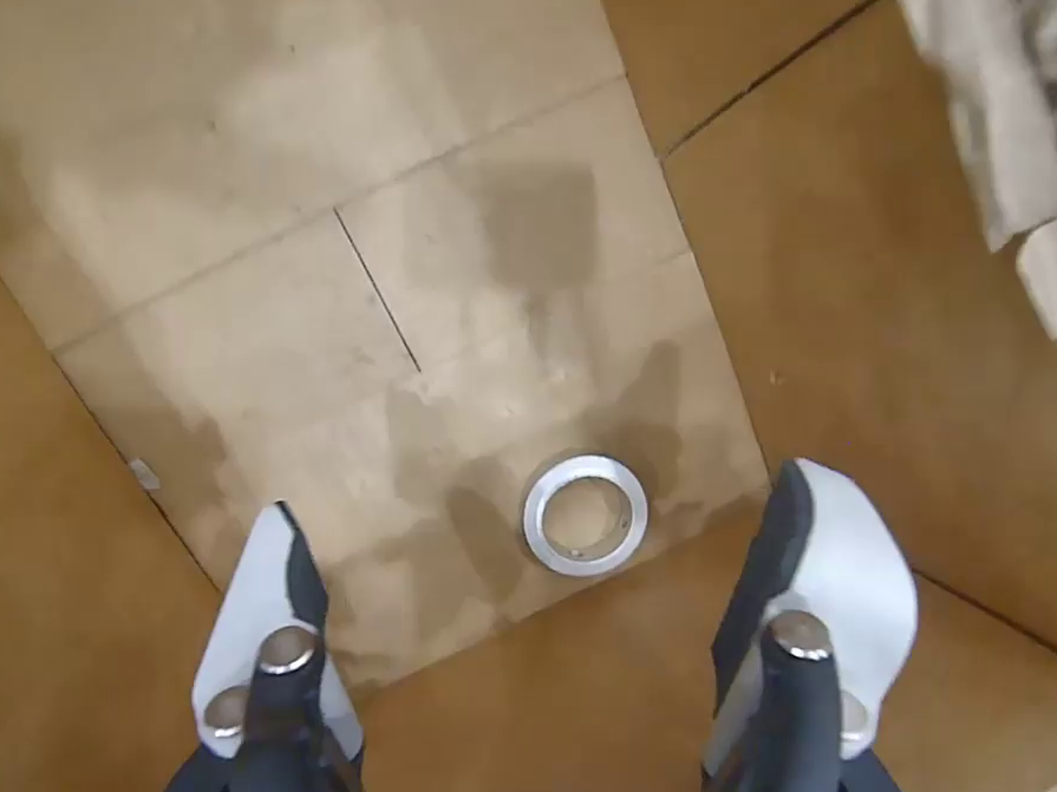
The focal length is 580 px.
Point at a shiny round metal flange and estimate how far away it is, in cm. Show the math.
Pixel: (600, 557)
Edges: (523, 515), (648, 515)
Apparent size = 648 − 523 = 125 px
Physical size ≈ 5.1 cm
Distance from the camera = focal length × physical size ÷ apparent size = 580 × 5.1 ÷ 125 = 23.7 cm
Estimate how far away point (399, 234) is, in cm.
20.3
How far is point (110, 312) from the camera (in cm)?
19.6
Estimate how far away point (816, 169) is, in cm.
13.6
